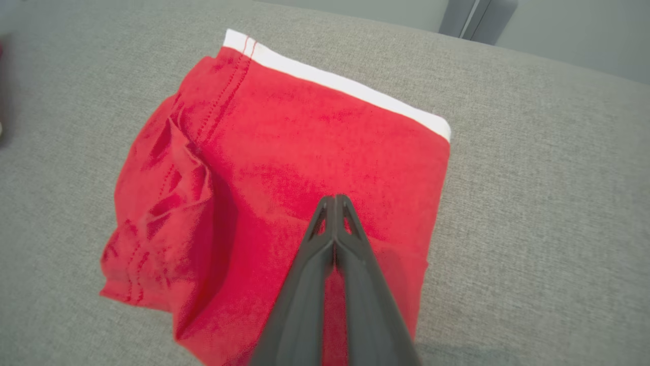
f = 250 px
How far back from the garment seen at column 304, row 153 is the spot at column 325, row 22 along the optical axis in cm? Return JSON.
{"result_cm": 10.7}
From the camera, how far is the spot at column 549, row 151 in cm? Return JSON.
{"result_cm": 16.8}
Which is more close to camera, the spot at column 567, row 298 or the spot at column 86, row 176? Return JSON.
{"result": "spot at column 567, row 298"}
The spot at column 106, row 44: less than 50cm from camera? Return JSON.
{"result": true}
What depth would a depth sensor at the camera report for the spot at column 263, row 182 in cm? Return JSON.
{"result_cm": 13.0}
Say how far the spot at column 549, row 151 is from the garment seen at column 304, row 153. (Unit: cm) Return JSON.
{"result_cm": 16.9}
